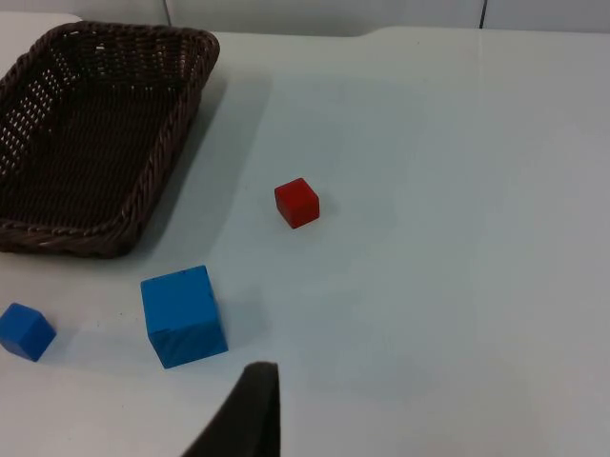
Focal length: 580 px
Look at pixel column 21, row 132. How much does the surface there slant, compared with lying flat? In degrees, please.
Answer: Around 77°
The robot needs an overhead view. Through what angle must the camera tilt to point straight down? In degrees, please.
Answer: Around 42°
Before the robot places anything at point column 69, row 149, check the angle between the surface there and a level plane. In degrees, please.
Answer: Around 0°
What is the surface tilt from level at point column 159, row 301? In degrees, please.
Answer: Around 1°
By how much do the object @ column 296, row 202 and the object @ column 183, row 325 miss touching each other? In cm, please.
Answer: Around 10 centimeters
